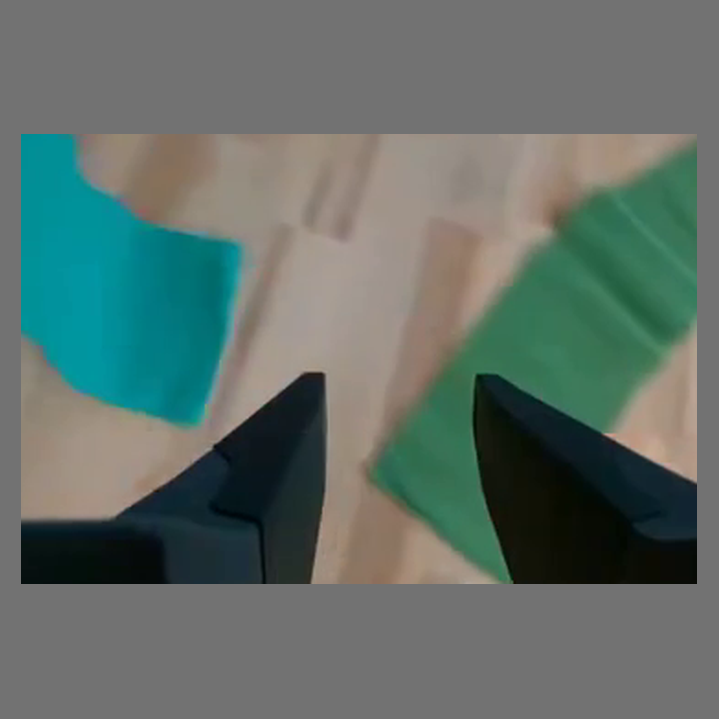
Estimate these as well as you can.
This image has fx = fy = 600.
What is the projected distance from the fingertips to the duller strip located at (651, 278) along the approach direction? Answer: 9.9 in
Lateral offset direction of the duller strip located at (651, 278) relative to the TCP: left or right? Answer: Right
